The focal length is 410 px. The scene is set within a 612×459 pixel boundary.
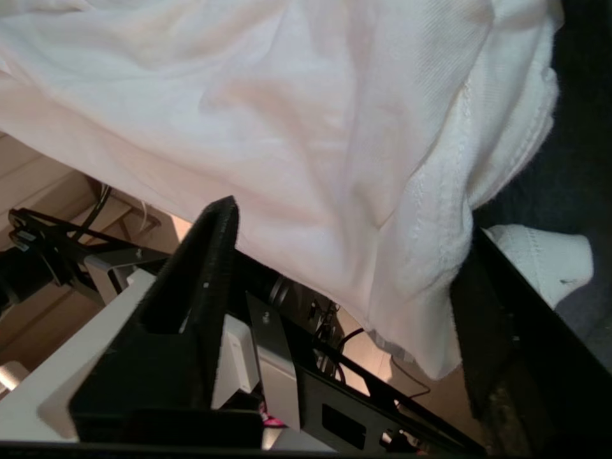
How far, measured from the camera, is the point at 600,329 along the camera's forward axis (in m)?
0.20

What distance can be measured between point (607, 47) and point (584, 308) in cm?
12.1

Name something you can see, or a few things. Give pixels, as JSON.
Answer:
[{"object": "garment", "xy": [307, 127]}]

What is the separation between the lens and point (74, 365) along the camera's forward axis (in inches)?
19.01

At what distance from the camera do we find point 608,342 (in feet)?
0.65

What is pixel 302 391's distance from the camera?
0.47m

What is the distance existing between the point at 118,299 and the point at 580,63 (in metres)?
0.54

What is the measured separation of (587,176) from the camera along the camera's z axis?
0.498 feet

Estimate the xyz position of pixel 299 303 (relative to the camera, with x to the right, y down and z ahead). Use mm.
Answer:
(-10, 103, 583)

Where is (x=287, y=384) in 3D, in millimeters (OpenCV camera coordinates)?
(-21, 175, 466)

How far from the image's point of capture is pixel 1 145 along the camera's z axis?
1531 mm

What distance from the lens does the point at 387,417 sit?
405 millimetres

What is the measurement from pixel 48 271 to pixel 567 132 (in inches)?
29.49

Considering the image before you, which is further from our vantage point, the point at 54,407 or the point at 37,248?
the point at 37,248

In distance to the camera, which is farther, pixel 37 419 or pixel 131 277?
pixel 131 277

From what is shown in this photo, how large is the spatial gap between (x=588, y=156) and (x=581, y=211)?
0.03m

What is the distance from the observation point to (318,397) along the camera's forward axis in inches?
17.94
